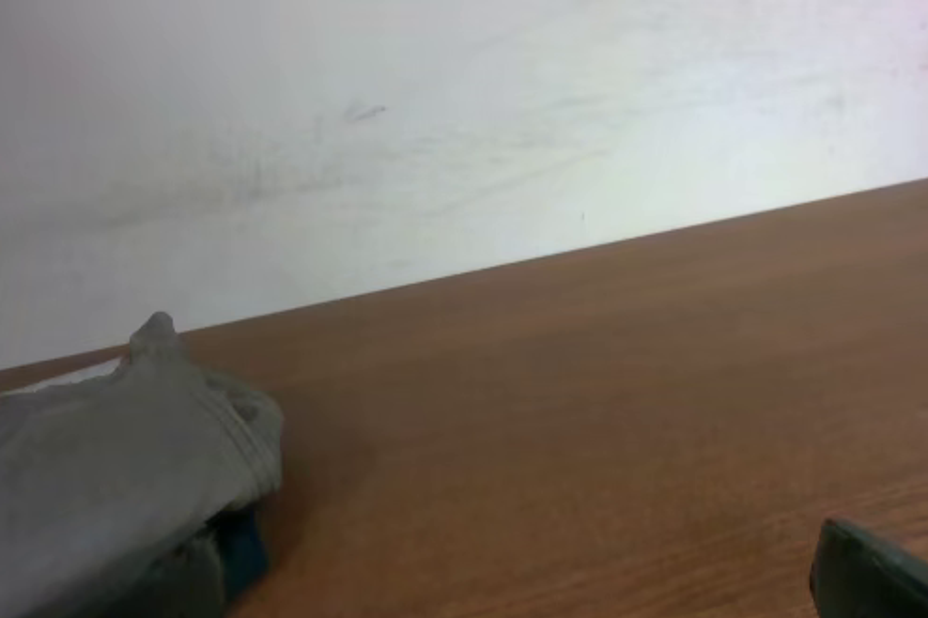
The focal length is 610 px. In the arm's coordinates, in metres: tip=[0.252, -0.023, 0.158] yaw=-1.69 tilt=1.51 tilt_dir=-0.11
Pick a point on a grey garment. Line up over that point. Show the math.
Grey garment: at (83, 470)
Going straight down, the gripper lands: below the picture
Gap right in the picture ≈ -0.230 m
Gap up in the picture ≈ 0.158 m
Picture right, in the arm's axes = (cos(yaw), sin(yaw)) = (cos(-1.69), sin(-1.69)) = (-0.119, -0.993)
Picture up, in the arm's axes = (-sin(yaw), cos(yaw)) = (0.993, -0.119)
Move = gap right × picture right + gap up × picture up = -0.230 × (-0.119, -0.993) + 0.158 × (0.993, -0.119) = (0.184, 0.210) m
New position = tip + move = (0.252, -0.023) + (0.184, 0.210) = (0.436, 0.187) m
Distance to move = √(0.184² + 0.210²) = 0.279 m
Lined up before moving (within 0.02 m)? 0.279 ≥ 0.02, so no
